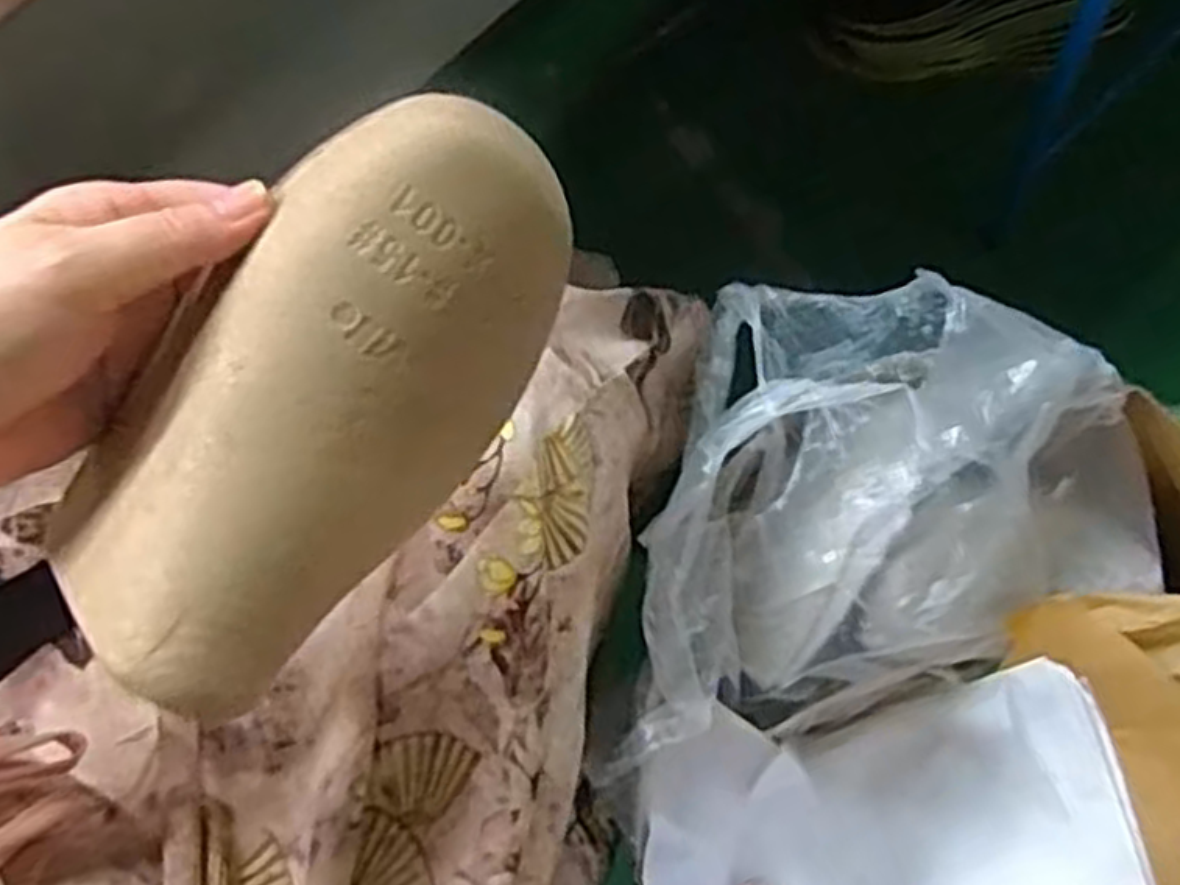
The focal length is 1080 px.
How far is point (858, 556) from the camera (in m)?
0.538
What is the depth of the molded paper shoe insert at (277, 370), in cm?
32.3
